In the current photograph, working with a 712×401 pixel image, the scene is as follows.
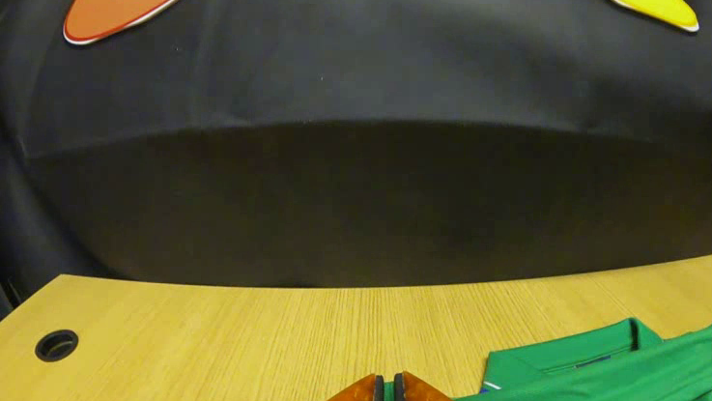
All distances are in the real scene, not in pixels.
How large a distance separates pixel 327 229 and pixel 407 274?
0.296 ft

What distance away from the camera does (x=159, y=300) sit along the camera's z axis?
0.912 feet

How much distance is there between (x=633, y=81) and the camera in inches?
7.17

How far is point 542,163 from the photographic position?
0.227m

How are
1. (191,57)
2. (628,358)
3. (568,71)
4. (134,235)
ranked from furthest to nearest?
1. (134,235)
2. (191,57)
3. (568,71)
4. (628,358)

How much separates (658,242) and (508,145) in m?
0.270

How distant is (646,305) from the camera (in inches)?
7.66

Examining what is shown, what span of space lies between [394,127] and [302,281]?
0.185m

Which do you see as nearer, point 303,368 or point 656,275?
point 303,368

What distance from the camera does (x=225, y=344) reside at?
0.221m

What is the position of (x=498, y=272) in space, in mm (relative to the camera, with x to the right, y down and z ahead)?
(138, 80, 273)

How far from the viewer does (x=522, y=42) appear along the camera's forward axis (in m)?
0.195

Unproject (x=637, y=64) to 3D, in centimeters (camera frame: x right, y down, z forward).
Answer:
(25.9, -15.9, 17.5)

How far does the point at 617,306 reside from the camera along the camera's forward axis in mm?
208

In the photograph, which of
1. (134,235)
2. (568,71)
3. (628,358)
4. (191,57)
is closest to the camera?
(628,358)

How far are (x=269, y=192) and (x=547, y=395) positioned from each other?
276 millimetres

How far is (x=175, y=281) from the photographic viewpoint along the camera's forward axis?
0.307 metres

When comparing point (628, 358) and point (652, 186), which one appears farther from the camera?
point (652, 186)

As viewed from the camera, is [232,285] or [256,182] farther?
[232,285]

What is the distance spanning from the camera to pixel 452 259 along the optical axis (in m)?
0.270

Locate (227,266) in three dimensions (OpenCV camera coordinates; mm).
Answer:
(-134, 74, 292)

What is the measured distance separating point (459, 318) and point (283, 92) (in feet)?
0.848

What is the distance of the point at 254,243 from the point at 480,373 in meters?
0.230
